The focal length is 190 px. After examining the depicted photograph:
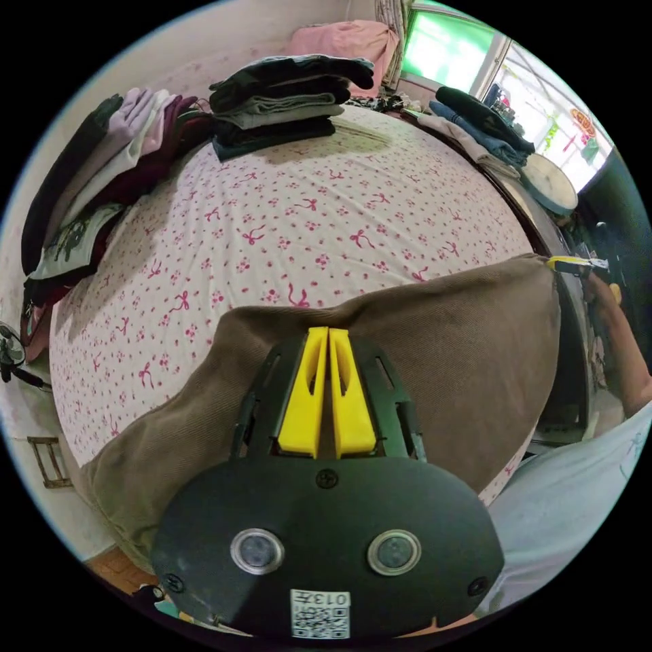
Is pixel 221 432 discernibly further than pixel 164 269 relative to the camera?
No

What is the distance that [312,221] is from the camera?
0.706 feet

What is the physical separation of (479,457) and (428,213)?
0.342 metres

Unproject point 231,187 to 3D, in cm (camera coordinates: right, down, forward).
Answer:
(-15.3, -22.8, 22.7)

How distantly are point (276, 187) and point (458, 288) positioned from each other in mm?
280

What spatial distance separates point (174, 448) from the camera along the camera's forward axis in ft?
0.387

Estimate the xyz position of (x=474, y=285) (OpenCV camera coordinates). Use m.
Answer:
(0.175, -0.055, 0.185)

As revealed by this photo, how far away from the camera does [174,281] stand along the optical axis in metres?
0.184

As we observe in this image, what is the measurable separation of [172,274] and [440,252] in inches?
13.89

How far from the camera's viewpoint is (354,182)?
243 millimetres

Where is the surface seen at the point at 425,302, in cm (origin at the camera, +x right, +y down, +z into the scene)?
(9.6, -2.9, 17.4)

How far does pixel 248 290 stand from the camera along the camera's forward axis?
18.8 centimetres

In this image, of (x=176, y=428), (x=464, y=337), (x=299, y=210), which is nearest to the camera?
(x=176, y=428)

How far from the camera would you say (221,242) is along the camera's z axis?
0.656 ft

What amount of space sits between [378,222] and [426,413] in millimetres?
232

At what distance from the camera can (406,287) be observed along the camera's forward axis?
0.569 ft

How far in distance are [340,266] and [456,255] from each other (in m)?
0.177

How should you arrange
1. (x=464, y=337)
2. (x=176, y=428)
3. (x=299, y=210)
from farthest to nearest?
(x=299, y=210), (x=464, y=337), (x=176, y=428)

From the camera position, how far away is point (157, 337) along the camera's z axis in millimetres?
167

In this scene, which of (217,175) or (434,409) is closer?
(434,409)

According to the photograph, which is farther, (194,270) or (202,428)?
(194,270)

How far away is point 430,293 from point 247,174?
1.086 ft

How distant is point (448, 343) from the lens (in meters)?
0.170
